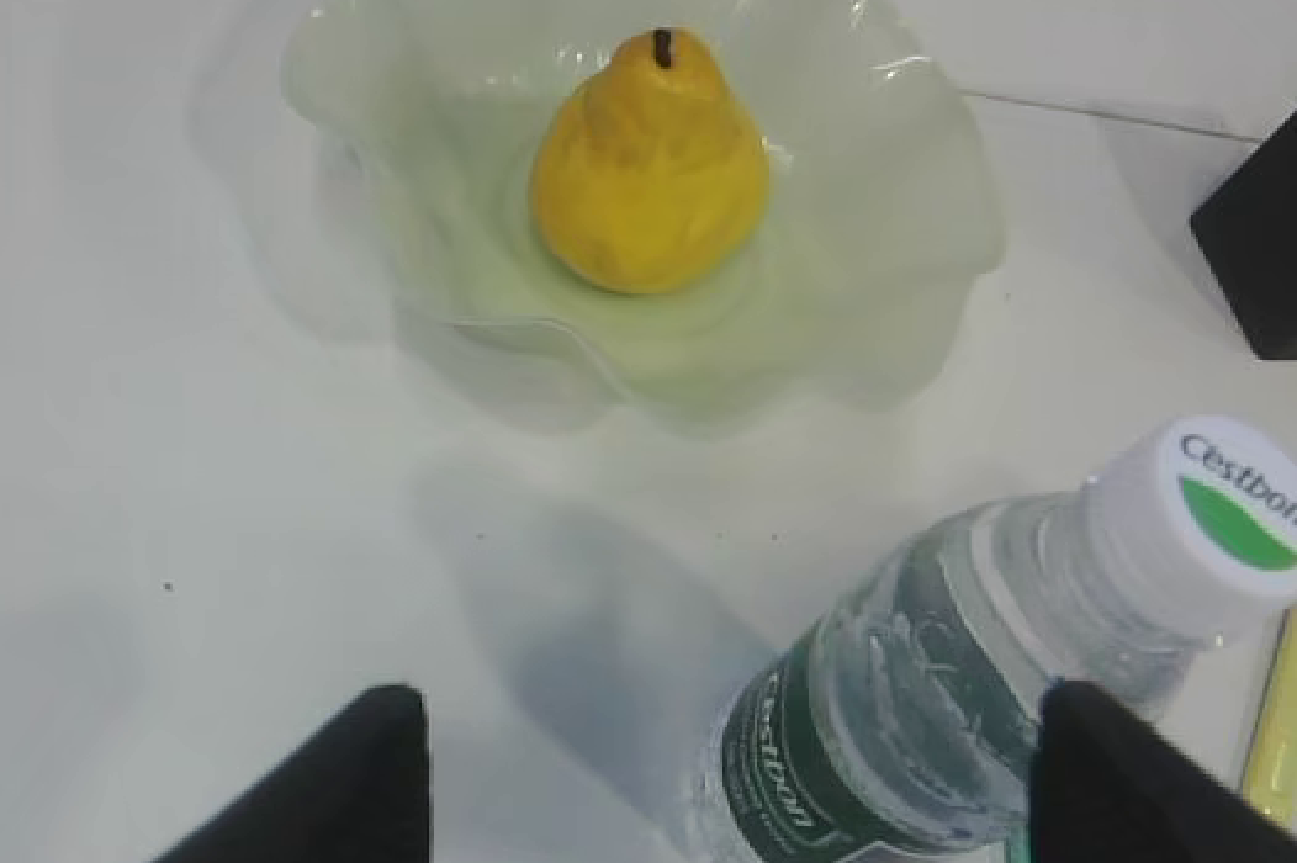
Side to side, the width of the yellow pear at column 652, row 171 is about 7.0 cm.
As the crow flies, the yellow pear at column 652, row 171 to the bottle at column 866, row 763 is 18.4 cm.
